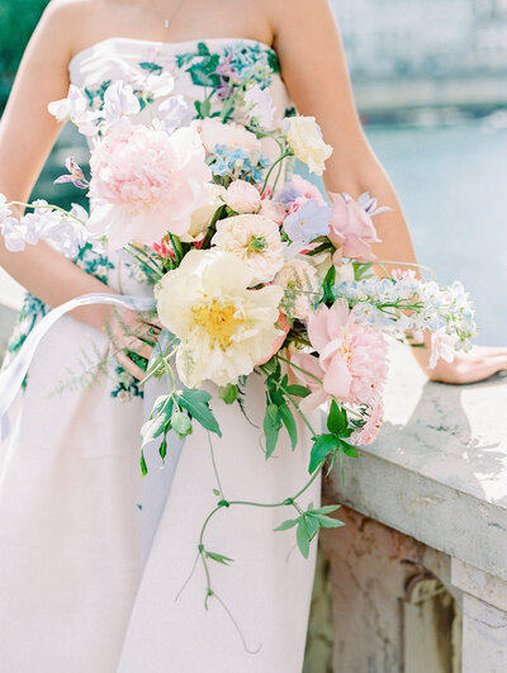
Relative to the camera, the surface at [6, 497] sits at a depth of 1.69 meters.
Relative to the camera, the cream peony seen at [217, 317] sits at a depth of 1.26 meters.
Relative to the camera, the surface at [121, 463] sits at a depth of 1.70 meters.
